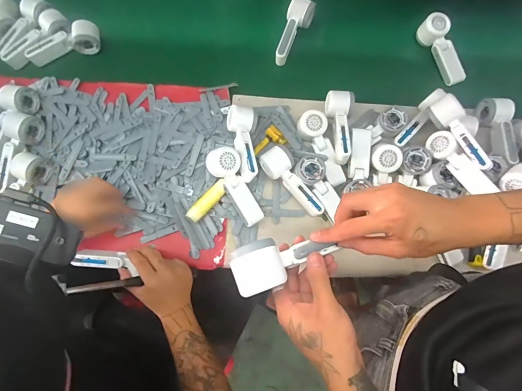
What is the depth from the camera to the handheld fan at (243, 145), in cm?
67.3
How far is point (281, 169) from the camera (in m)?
0.638
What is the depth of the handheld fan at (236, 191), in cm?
64.6
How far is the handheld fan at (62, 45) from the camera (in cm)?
74.4
